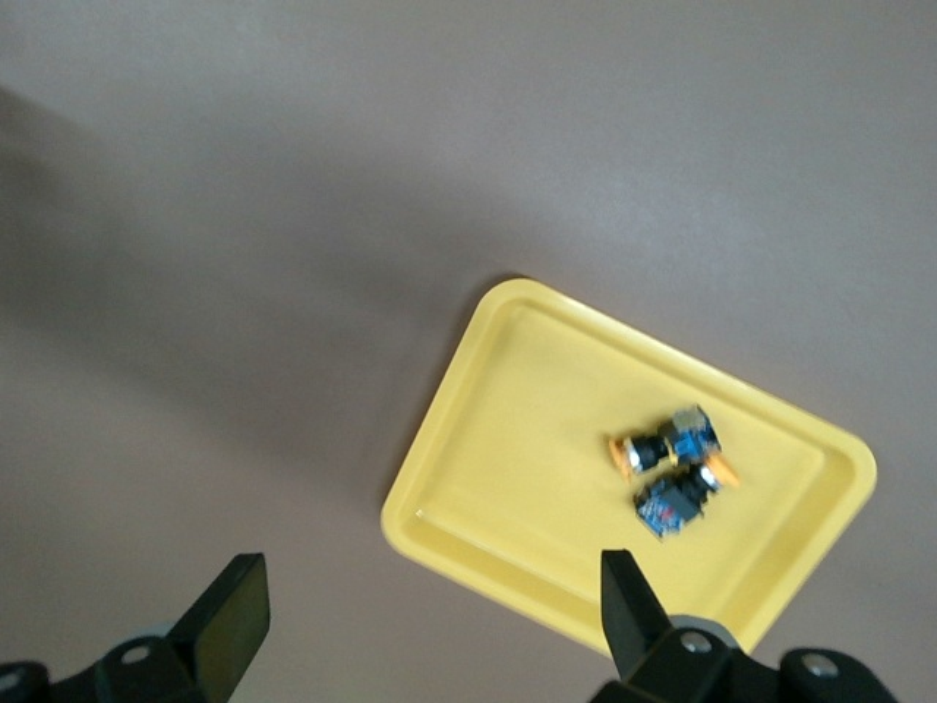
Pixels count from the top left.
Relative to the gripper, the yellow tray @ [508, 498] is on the right.
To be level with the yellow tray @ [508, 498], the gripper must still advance 32.6 cm.
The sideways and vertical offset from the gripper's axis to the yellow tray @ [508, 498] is 4.6 cm right and 10.7 cm down.
